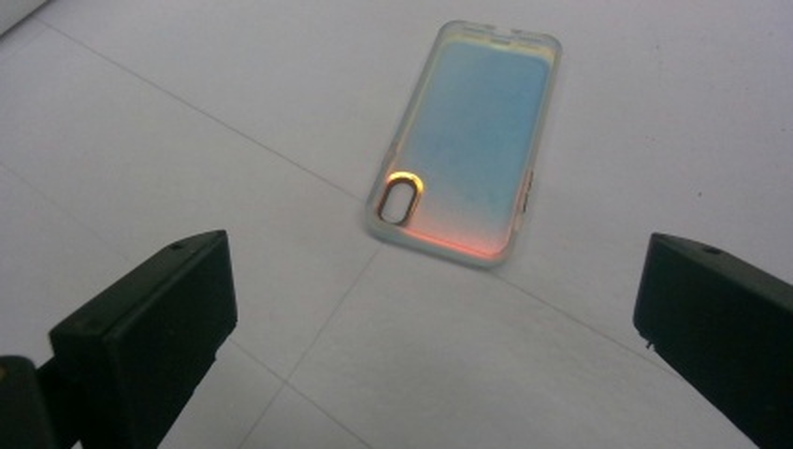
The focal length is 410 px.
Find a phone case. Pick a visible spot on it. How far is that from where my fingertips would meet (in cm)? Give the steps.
Where the fingertips would meet: at (428, 247), depth ≈ 11.2 cm
Phone case: at (477, 120), depth ≈ 23.4 cm
Ahead = object depth − fingertip depth = 23.4 − 11.2 = 12.2 cm
Right of the fingertips ≈ 3.8 cm
Down from the fingertips ≈ -6.6 cm
Distance = √(ahead² + right² + down²) = √(12.2² + 3.8² + (-6.6)²) = 14.4 cm
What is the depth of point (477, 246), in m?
0.203
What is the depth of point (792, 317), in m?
0.061
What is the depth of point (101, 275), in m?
0.213
